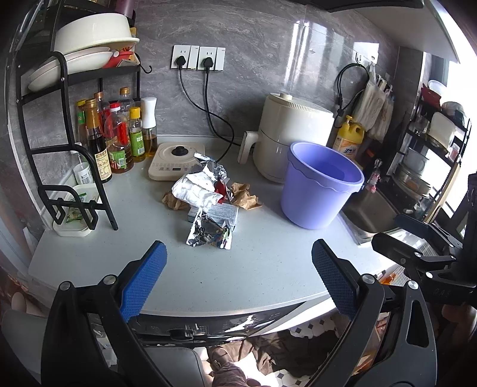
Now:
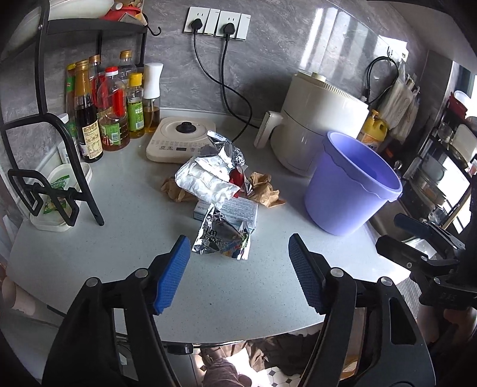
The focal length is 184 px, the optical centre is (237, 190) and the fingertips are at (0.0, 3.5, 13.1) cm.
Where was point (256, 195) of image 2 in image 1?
[236, 200]
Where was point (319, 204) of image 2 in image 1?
[290, 203]
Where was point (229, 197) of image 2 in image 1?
[214, 203]
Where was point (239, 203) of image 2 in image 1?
[223, 207]
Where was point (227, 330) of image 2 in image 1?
[214, 303]
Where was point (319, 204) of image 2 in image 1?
[290, 204]
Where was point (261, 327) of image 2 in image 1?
[242, 300]
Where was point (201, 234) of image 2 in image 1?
[193, 231]
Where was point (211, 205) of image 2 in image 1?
[199, 209]
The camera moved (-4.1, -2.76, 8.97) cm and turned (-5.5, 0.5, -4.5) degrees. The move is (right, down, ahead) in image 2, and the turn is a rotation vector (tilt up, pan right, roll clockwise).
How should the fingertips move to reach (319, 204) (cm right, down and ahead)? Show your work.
Same point in image 1: (290, 203)
Lens distortion: too large to triangulate
Depth by eye ≈ 33.9 cm
Right of the camera ≈ 16.2 cm
Down from the camera ≈ 2.6 cm
Offset = (right, down, depth) - fingertips = (16.2, 2.6, 33.9) - (0.0, 3.5, 13.1) = (16.2, -0.9, 20.8) cm
Between the fingers? no
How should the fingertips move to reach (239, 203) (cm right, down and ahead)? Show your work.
Same point in image 1: (223, 207)
Lens distortion: small
With the camera's turn undone = (223, 207) rotated by (5.5, -0.5, 4.5) degrees = (221, 188)
Shift in x = 221 - 239 = -18 px
Pixels from centre = 221 - 237 = -16 px
Depth = (focal length * move right - pixels from centre * move ahead) / shift = (184 * (-4.1) - (-16) * 8.97) / (-18) = (-754.4 - (-143.52)) / (-18) = -610.88 / (-18) = 33.9 cm
Right of the camera = (x - centre x) * depth / focal length = (239 - 237) * 33.9 / 184 = 0.4 cm
Down from the camera = (y - centre y) * depth / focal length = (203 - 190) * 33.9 / 184 = 2.4 cm
Offset = (right, down, depth) - fingertips = (0.4, 2.4, 33.9) - (0.0, 3.5, 13.1) = (0.4, -1.1, 20.8) cm
Between the fingers? no
